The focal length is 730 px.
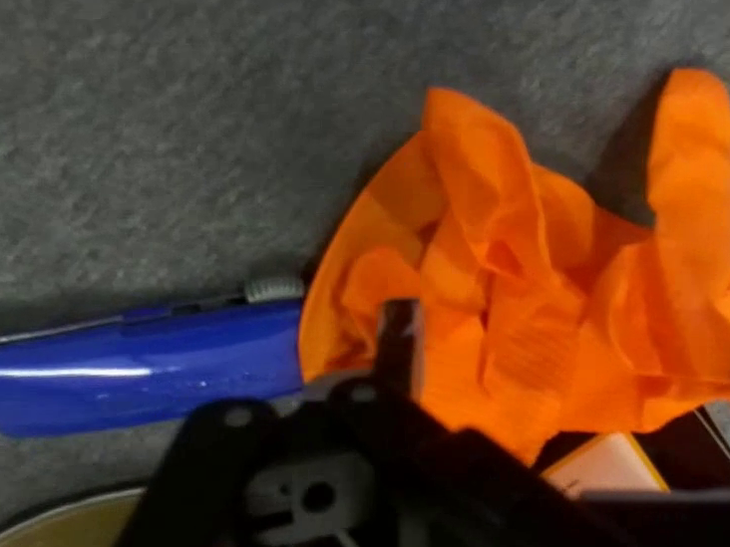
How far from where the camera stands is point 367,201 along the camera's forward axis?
0.156 m

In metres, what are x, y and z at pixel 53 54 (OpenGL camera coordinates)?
(-0.050, 0.036, -0.127)

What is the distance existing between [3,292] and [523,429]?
0.113 meters

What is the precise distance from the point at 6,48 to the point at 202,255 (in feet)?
0.173

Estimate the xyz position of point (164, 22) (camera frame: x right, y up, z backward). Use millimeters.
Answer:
(-33, 42, -127)

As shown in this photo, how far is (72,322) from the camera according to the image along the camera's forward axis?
162 mm

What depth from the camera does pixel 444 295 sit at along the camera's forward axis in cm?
15.9

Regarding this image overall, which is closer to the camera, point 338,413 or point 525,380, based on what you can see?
point 338,413

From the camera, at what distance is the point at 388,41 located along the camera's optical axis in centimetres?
13.9

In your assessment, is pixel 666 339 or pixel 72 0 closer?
pixel 72 0

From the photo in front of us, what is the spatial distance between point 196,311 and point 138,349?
0.014m

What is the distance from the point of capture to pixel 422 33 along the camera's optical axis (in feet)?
0.457

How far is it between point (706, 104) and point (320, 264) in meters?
0.095

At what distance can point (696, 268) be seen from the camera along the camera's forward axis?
15.4 centimetres

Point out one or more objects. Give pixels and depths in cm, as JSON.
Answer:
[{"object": "blue cutter", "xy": [120, 371], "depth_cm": 16.0}, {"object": "wipe", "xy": [528, 289], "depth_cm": 15.6}]

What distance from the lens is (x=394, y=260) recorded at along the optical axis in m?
0.157

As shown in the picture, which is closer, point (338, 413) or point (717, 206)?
point (338, 413)

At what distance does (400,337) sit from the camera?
14.0cm
